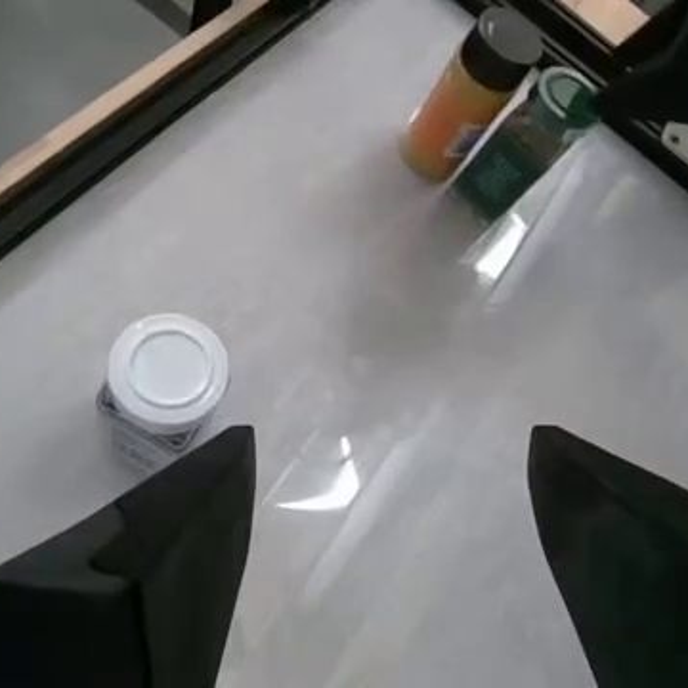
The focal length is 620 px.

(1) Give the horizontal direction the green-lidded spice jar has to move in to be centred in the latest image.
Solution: Left
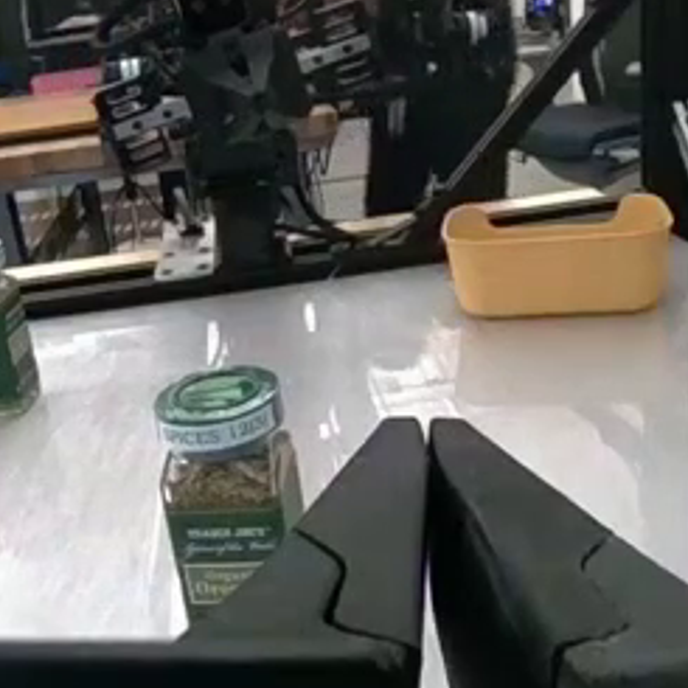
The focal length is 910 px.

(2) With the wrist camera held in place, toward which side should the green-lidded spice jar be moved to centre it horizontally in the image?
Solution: Right
